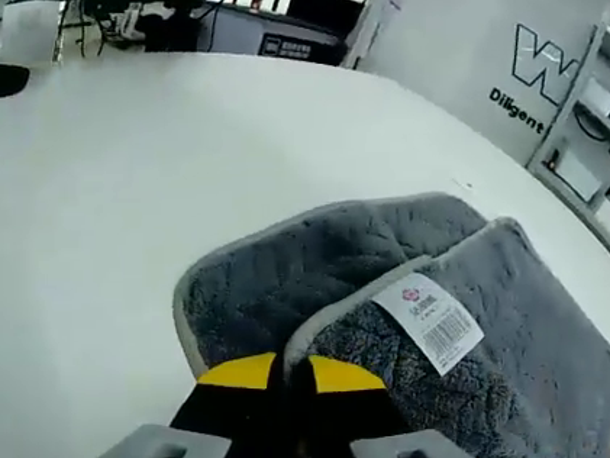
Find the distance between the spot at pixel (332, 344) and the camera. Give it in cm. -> That's 11.8cm.
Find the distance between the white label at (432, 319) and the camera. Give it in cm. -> That's 12.4cm.
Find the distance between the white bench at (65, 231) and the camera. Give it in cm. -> That's 13.0cm.
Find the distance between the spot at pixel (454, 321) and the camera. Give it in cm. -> That's 12.3cm.
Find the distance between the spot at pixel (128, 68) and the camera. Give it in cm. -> That's 33.0cm.
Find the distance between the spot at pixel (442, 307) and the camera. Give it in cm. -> That's 12.8cm.
